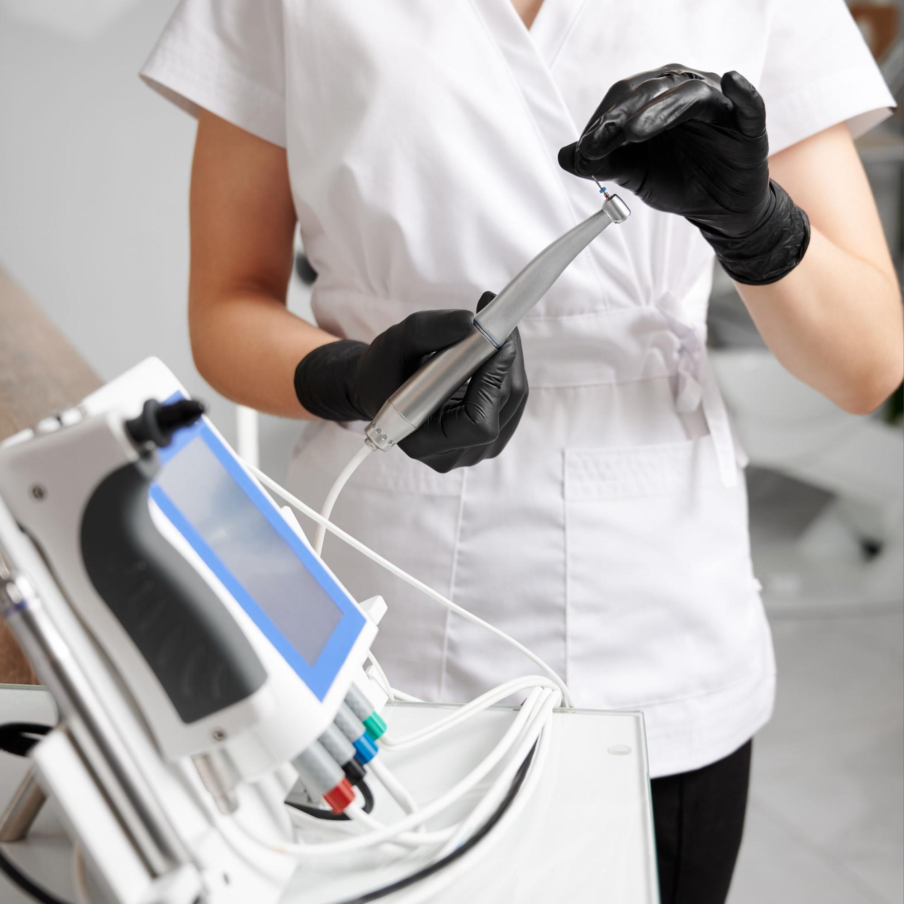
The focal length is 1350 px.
**Question:** The dental handpiece near (x=484, y=333) and the black rubber grip near (x=164, y=601): which one is nearer to the camera?
A. the black rubber grip
B. the dental handpiece
**Answer:** A

**Question:** The black nitrile glove near (x=698, y=163) — depth?
A. 137.4 cm
B. 83.7 cm
C. 370.7 cm
D. 225.7 cm
**Answer:** B

**Question:** What distance separates the spot at (x=703, y=474) from the camera?
A. 202.6 cm
B. 96.2 cm
**Answer:** B

**Question:** Does the spot at (x=477, y=577) sit beyond the 200 cm mark from the camera?
A. Yes
B. No
**Answer:** B

